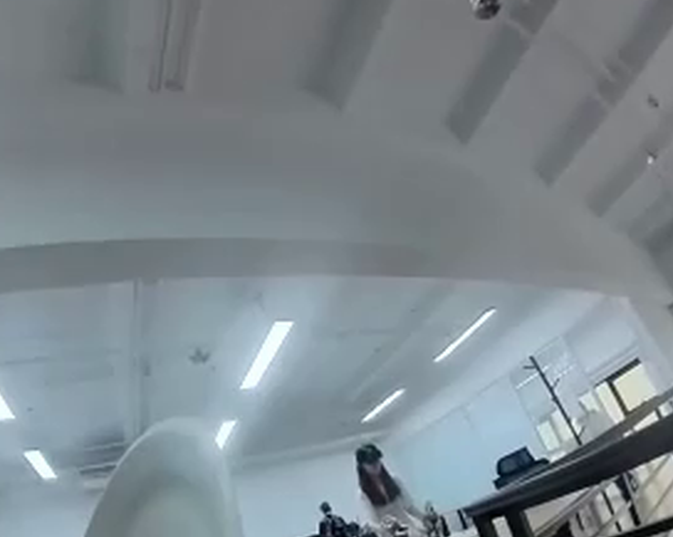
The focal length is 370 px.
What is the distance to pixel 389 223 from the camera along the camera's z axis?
211.6 centimetres

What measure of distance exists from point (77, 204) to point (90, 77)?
51.76 inches

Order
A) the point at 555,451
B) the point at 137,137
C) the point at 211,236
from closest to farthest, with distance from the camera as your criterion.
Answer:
the point at 211,236, the point at 137,137, the point at 555,451

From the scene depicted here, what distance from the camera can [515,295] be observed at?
19.346 ft

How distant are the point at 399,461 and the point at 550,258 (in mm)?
4838

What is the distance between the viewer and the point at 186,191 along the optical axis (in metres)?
1.578

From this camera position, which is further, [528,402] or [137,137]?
[528,402]

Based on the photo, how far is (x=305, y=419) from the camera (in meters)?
6.450

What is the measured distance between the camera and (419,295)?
18.482 ft

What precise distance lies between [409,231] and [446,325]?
4.411 metres

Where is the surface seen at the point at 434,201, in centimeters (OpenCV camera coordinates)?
(65.6, -45.7, 267.5)

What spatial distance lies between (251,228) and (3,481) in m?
6.283

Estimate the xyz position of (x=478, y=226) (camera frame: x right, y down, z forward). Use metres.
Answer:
(1.003, -0.320, 2.782)

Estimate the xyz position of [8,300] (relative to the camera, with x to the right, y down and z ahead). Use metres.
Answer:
(-2.717, 0.083, 2.426)

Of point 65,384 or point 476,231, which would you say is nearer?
point 476,231

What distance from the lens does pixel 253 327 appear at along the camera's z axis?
4.317m

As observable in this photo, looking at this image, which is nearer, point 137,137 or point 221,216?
point 221,216

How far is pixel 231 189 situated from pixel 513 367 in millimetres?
5843

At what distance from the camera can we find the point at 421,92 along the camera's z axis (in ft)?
11.139

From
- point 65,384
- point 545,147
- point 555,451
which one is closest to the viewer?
point 65,384

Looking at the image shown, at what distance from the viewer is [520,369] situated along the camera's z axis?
6.078m

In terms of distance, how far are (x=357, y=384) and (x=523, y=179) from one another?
13.816 ft

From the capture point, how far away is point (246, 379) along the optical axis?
3.937 metres
